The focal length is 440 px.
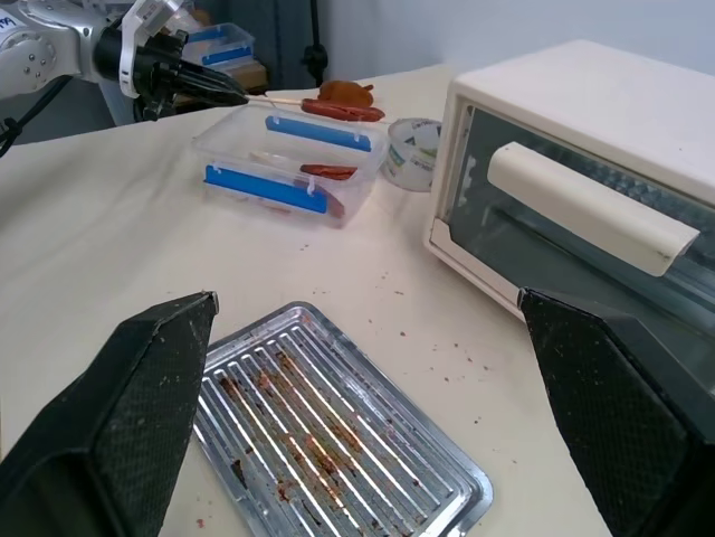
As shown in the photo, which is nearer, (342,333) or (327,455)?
(327,455)

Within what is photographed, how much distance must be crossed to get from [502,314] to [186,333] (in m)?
0.367

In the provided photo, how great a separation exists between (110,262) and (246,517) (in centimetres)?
29.3

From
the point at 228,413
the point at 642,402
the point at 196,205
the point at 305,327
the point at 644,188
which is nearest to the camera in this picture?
the point at 642,402

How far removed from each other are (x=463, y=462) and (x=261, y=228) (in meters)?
0.315

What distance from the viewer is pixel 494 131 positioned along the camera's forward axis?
33.7 cm

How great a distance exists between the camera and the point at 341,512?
275 mm

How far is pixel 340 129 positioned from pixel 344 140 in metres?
0.015

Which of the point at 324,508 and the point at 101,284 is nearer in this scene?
the point at 324,508

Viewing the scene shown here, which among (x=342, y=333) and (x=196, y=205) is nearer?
(x=342, y=333)

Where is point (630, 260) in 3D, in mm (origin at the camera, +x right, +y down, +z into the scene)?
(160, -4, 251)

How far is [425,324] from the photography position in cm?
39.8

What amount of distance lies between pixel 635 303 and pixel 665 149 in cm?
11.2

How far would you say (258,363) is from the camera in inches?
14.00

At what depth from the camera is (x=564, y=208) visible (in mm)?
268

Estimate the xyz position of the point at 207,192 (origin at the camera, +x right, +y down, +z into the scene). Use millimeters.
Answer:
(-175, -90, 538)

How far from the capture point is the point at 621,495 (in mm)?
67

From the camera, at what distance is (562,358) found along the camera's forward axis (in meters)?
0.085

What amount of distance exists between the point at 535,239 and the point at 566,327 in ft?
0.980

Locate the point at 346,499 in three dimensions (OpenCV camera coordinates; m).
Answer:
(-0.003, 0.148, 0.281)

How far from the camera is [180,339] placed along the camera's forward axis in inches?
3.23

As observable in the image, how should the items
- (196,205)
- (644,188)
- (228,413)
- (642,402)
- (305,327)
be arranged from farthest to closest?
(196,205)
(305,327)
(228,413)
(644,188)
(642,402)

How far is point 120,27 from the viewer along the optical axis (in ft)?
1.334
